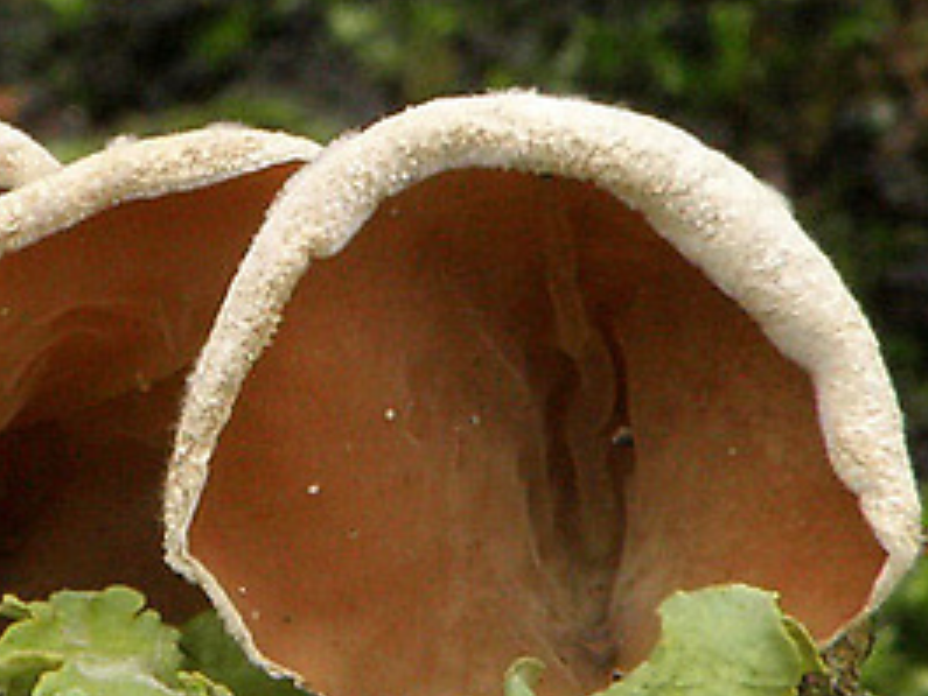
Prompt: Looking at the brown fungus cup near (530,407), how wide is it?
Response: 1.3 centimetres.

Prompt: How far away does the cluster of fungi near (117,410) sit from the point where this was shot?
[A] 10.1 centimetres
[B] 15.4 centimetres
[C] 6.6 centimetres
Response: [C]

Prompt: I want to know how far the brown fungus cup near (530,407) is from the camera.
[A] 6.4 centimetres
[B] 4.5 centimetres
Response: [A]

